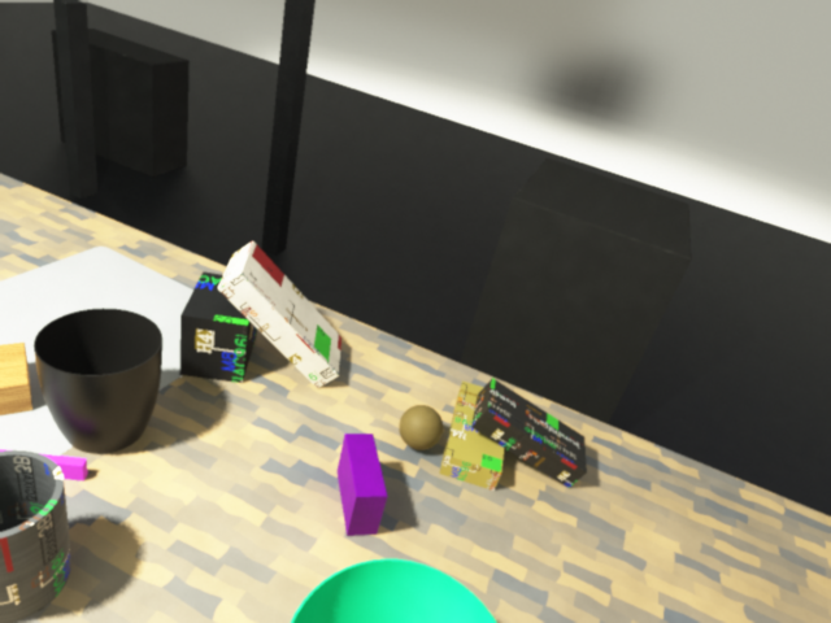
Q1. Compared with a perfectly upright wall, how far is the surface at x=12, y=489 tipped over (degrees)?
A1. 1 degree

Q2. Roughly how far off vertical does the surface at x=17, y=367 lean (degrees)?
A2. 90 degrees

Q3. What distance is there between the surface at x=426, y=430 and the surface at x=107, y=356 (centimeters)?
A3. 29.3 centimeters

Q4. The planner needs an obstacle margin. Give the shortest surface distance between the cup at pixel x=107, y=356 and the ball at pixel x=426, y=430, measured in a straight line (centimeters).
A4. 21.7 centimeters

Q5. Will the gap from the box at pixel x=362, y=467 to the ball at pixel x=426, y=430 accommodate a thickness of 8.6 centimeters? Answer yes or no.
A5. no

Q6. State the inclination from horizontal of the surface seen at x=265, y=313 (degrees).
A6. 89 degrees

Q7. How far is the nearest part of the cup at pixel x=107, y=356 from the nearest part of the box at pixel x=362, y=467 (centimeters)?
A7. 16.0 centimeters

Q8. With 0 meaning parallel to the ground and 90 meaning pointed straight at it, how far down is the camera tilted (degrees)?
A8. 31 degrees

